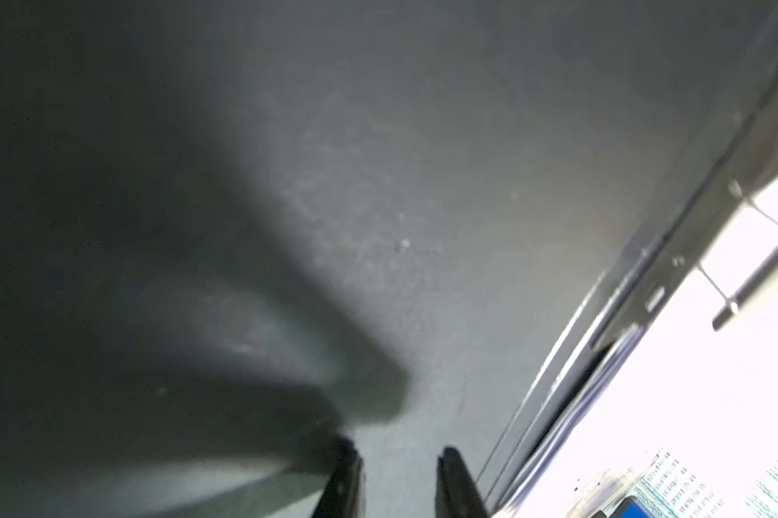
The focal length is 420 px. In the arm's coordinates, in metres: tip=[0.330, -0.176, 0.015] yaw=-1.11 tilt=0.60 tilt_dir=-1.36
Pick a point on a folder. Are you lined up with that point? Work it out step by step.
Folder: pixel (411, 64)
Spot straight below the gripper: (387, 450)
Error right in the image ≈ -0.001 m
Error up in the image ≈ 0.084 m
Image right, in the arm's axes = (cos(yaw), sin(yaw)) = (cos(-1.11), sin(-1.11)) = (0.445, -0.896)
Image up, in the arm's axes = (-sin(yaw), cos(yaw)) = (0.896, 0.445)
Move = error right × image right + error up × image up = -0.001 × (0.445, -0.896) + 0.084 × (0.896, 0.445) = (0.075, 0.038) m
Target = tip + move = (0.330, -0.176) + (0.075, 0.038) = (0.405, -0.138) m
Distance to move = √(0.075² + 0.038²) = 0.084 m
Lined up (within 0.02 m)? 0.084 ≥ 0.02, so no
